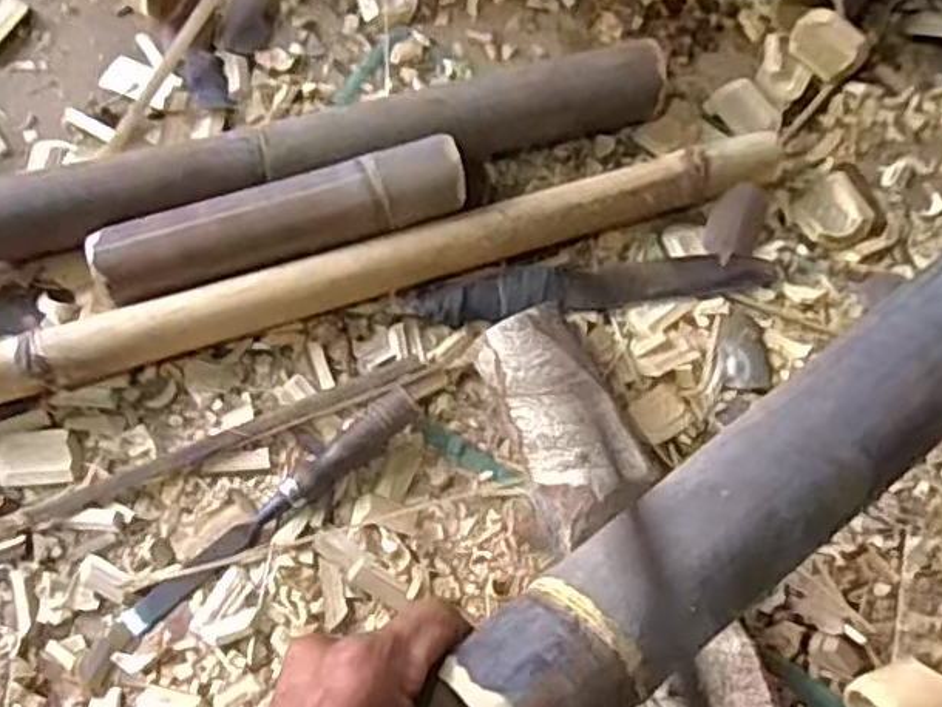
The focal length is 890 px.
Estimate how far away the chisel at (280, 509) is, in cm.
60.3
